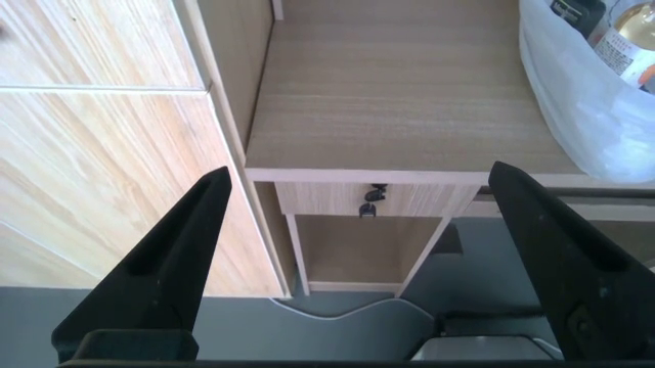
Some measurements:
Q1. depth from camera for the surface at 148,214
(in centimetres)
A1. Approximately 55.1 centimetres

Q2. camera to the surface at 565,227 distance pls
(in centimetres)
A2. Approximately 9.2 centimetres

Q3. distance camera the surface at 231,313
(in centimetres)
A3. Approximately 101.2 centimetres

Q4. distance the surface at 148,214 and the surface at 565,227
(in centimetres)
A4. Approximately 57.9 centimetres

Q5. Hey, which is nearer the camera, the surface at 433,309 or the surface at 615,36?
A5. The surface at 615,36

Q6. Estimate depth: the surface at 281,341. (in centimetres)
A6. Approximately 97.0 centimetres

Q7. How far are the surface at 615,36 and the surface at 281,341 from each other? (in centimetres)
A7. Approximately 95.5 centimetres

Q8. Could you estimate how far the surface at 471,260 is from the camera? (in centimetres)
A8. Approximately 111.2 centimetres

